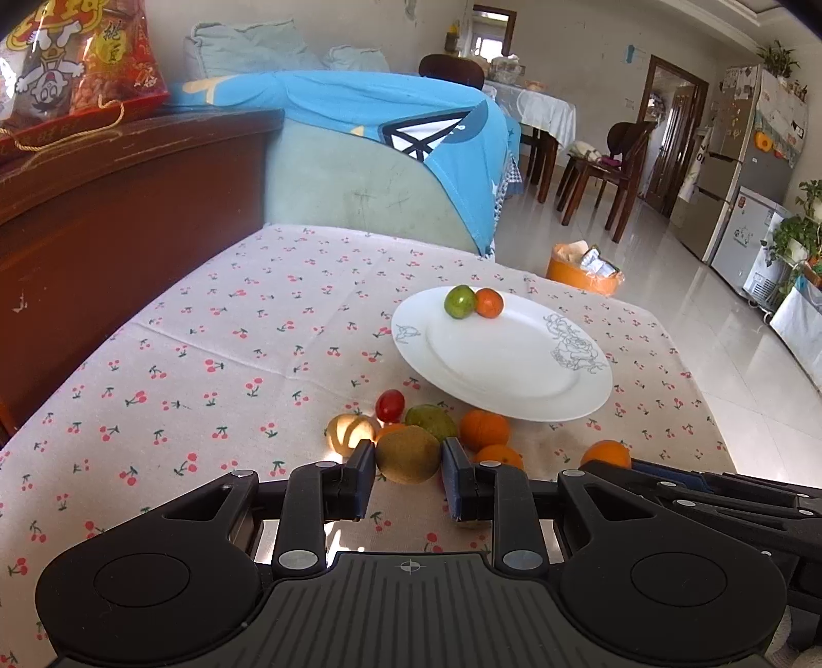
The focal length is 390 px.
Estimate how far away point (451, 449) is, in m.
0.13
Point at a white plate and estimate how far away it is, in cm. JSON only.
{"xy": [526, 363], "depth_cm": 33.5}
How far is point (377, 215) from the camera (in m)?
0.50
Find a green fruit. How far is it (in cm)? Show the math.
Position in the image: (461, 302)
Opposite edges: (445, 309), (475, 294)
Size in the image = sqrt((475 - 445)^2 + (309 - 294)^2) = 34 px
Real size ≈ 3.2 cm
Depth = focal length * real size / size in the image = 390 * 3.2 / 34 = 36.7 cm
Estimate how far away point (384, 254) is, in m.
0.48
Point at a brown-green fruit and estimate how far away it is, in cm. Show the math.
Position in the image: (406, 453)
Opposite edges: (408, 426), (408, 483)
Size in the image = 483 - 426 = 57 px
Real size ≈ 2.2 cm
Depth = focal length * real size / size in the image = 390 * 2.2 / 57 = 15.1 cm
